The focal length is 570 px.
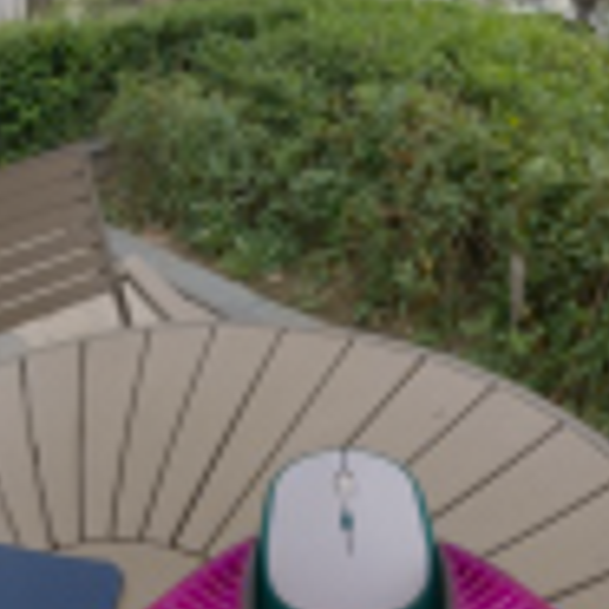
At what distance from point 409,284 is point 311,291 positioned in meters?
0.418

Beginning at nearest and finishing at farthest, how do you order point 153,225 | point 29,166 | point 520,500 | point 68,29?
point 520,500 < point 29,166 < point 153,225 < point 68,29

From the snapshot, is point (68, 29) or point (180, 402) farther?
point (68, 29)

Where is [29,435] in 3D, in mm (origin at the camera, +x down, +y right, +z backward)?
(110, -241, -448)

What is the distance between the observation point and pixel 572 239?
1.404 metres

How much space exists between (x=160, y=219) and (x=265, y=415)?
2299 mm

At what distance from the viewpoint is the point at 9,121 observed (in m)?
2.825

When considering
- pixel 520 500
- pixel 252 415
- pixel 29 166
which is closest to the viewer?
pixel 520 500

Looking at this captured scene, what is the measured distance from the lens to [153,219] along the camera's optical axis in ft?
8.735

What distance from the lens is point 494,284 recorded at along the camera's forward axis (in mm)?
1639

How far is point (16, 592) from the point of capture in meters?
0.306

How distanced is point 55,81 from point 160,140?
1.074 meters

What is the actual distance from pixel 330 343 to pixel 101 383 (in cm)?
22.0

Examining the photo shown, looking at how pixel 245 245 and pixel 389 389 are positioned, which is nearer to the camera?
pixel 389 389

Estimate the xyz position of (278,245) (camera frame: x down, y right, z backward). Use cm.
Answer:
(-22.8, -10.3, -221.0)

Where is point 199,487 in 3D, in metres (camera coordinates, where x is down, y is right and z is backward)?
(0.130, -0.077, -0.393)

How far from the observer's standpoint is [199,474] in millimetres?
404

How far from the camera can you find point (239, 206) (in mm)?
2337

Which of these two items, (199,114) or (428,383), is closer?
(428,383)

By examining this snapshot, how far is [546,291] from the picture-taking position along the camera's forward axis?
150.8 cm

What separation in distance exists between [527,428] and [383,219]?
1.494m

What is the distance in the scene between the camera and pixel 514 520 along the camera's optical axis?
0.343 meters

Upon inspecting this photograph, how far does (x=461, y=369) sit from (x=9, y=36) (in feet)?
10.688
